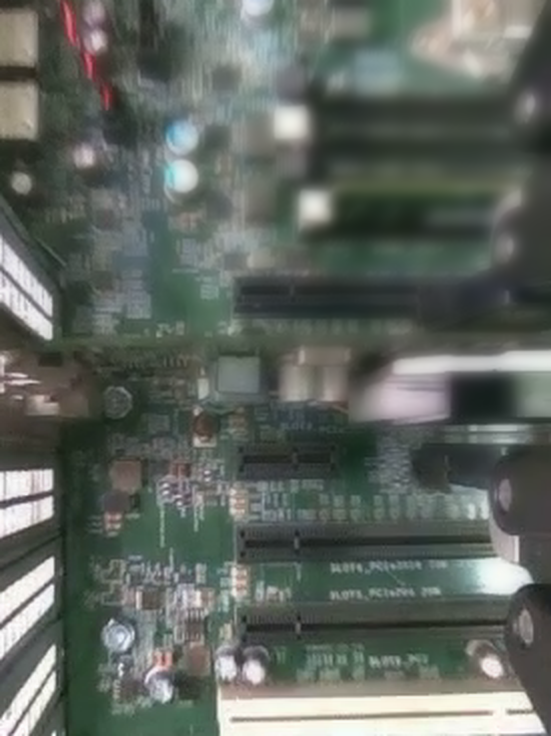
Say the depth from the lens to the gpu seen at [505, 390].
12.1 cm
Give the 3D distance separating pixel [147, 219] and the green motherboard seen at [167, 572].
8.9 cm
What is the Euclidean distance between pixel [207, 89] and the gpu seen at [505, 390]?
12.6 cm
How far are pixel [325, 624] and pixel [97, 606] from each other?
5.7 cm
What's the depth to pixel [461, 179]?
21.1 cm
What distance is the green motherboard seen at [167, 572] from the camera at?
19.3 cm
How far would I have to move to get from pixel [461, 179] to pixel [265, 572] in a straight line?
11.2 cm
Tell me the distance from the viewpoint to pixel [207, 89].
20.8 cm
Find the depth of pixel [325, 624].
19.3 cm
